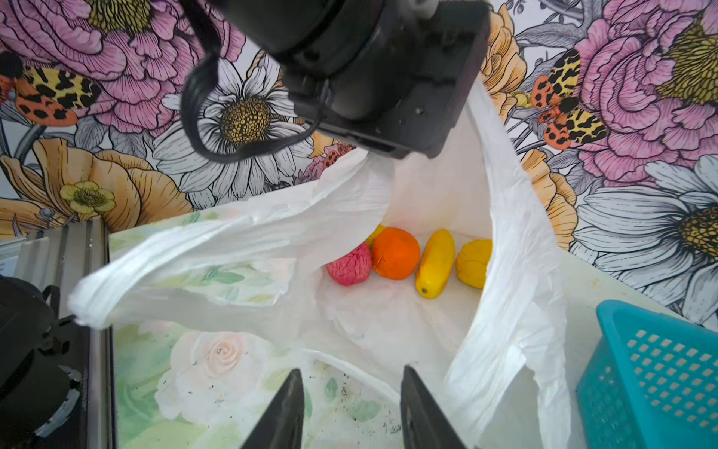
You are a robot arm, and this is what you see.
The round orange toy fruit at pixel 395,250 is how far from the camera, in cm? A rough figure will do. Depth: 38 cm.
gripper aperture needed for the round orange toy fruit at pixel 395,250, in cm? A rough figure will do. About 7 cm across.
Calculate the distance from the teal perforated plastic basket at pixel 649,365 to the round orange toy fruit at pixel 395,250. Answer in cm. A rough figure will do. Just about 30 cm.
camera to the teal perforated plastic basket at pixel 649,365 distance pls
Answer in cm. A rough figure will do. Somewhere near 27 cm.
